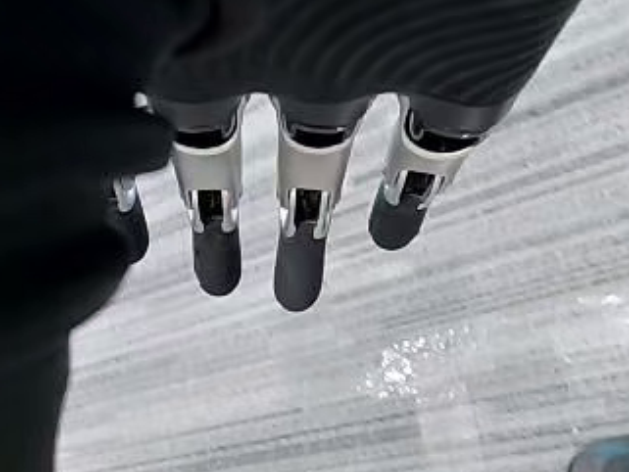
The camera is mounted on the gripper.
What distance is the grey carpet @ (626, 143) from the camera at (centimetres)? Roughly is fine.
59
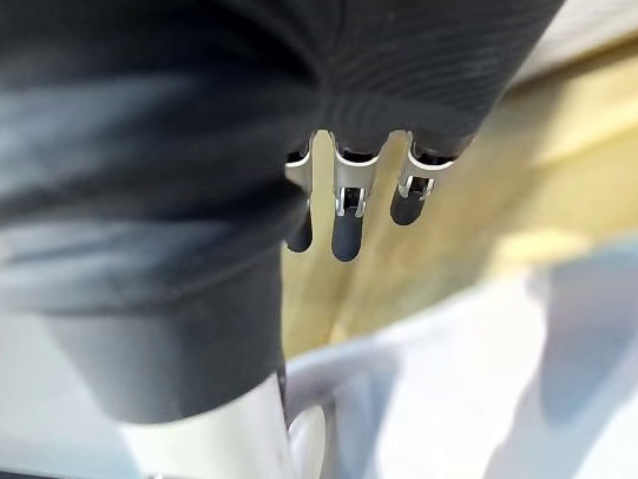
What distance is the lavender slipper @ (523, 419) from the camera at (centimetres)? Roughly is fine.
14
